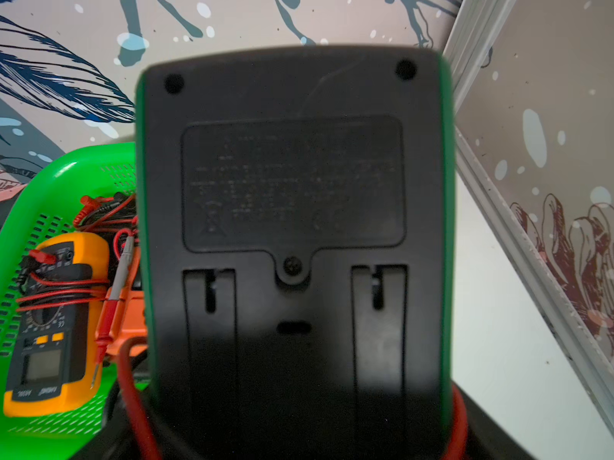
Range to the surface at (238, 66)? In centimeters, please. 5.7
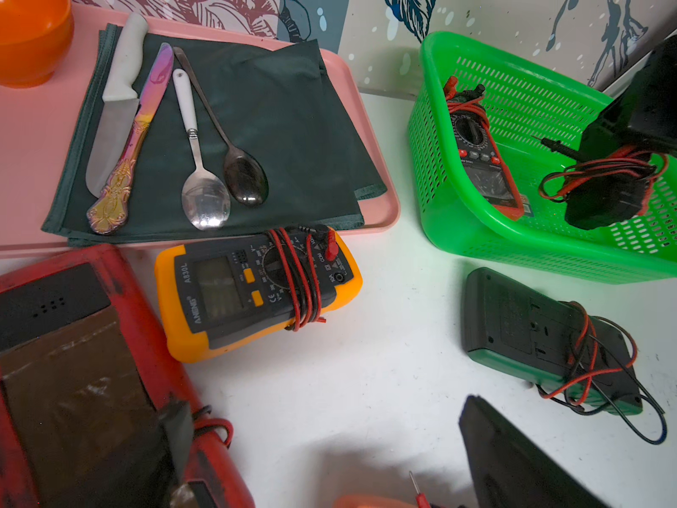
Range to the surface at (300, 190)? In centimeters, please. 27.7
